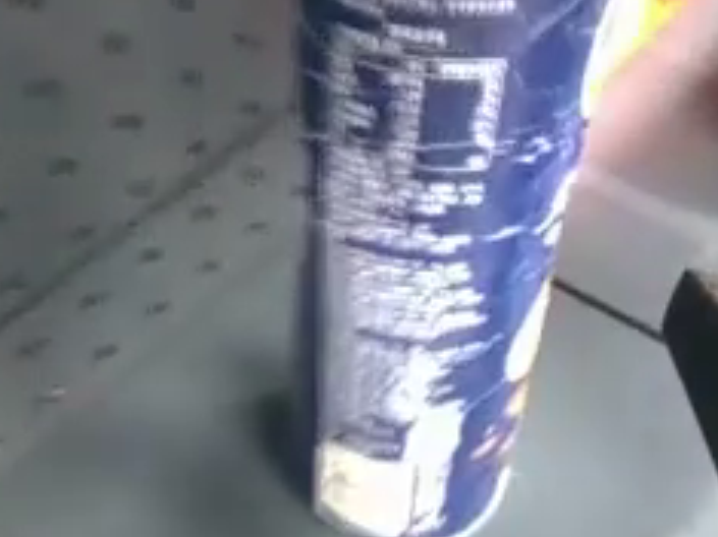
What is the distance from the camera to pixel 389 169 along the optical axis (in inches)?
7.41

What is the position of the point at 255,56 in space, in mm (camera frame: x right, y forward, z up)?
(-32, 314, 65)

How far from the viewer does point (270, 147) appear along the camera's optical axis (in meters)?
0.346

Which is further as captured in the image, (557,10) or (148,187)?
(148,187)

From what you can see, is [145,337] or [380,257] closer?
[380,257]

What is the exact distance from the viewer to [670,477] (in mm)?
318

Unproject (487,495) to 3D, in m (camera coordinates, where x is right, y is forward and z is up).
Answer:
(0.035, 0.286, -0.064)

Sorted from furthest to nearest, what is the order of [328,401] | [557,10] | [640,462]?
[640,462], [328,401], [557,10]

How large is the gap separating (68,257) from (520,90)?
0.490 ft

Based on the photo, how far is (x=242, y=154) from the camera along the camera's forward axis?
0.332 m

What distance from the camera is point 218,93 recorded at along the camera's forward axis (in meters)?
0.306

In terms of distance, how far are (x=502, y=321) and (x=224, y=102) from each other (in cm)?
13.0

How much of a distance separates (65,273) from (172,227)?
4.4 centimetres

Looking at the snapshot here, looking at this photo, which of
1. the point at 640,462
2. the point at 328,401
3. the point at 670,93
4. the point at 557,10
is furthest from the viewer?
the point at 670,93

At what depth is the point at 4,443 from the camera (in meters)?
0.290

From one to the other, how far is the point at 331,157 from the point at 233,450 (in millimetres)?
144

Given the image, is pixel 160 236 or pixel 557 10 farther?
pixel 160 236

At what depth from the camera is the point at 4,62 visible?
0.228 m

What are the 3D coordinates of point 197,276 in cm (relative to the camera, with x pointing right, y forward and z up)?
(-5.4, 33.7, -0.2)

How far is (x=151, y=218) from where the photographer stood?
0.302m

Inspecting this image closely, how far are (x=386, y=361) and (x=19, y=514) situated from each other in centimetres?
13.5

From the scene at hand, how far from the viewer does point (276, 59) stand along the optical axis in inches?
12.79
